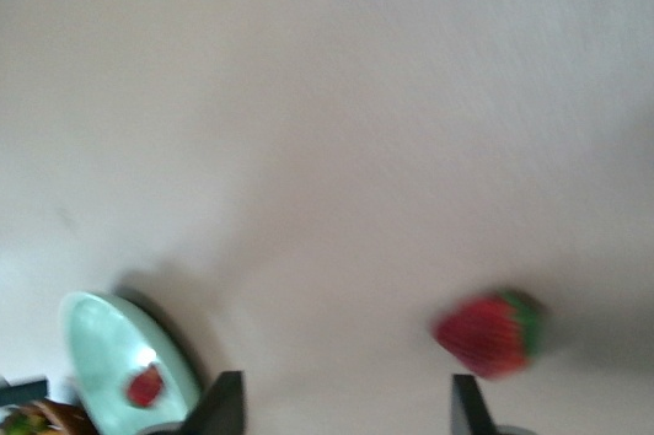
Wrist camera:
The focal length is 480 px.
the berry real width (millimetres): 36
larger camera distance the plate or the berry: plate
